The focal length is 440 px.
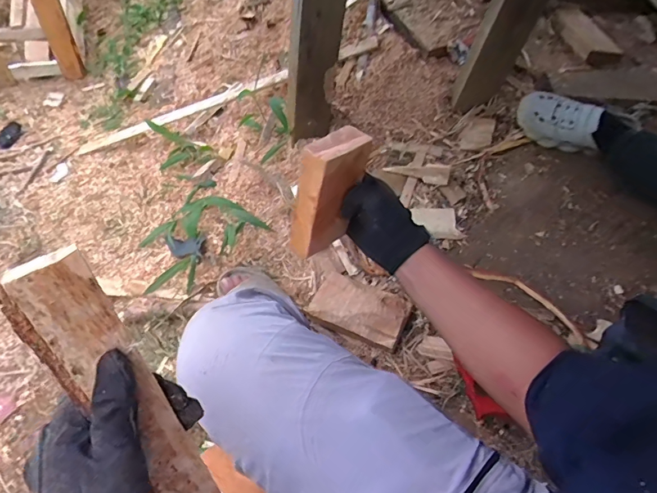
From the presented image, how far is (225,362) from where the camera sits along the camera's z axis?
1.501ft

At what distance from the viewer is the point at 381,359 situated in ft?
2.999

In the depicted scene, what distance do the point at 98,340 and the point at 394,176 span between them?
0.917 m

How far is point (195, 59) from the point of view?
161.7 cm

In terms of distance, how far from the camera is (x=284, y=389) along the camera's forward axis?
1.458 feet

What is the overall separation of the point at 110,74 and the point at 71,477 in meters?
1.805

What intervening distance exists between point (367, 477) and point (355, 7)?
1235mm

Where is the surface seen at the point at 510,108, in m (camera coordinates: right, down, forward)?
(0.468, -0.354, 1.126)

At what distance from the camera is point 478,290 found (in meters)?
0.516

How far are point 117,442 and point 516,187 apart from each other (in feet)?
3.288

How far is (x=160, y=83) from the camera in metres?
1.600

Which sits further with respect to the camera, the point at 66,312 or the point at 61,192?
the point at 61,192

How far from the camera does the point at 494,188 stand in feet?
3.524

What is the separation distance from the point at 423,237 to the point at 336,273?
47.2 centimetres

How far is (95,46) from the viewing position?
185.2 cm

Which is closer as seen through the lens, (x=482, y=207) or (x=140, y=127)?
(x=482, y=207)

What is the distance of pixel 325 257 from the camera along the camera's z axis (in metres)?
1.057

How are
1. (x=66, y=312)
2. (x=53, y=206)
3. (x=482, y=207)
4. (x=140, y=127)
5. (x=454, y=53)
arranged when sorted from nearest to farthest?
1. (x=66, y=312)
2. (x=482, y=207)
3. (x=454, y=53)
4. (x=53, y=206)
5. (x=140, y=127)

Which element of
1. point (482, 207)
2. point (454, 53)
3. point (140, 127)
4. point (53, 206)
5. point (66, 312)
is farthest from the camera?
point (140, 127)

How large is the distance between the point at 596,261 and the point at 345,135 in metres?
0.689

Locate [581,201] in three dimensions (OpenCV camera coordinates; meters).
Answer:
(0.577, -0.102, 0.997)

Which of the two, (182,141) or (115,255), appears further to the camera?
(182,141)

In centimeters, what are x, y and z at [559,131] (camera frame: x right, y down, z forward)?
(54.2, -26.9, 102.8)
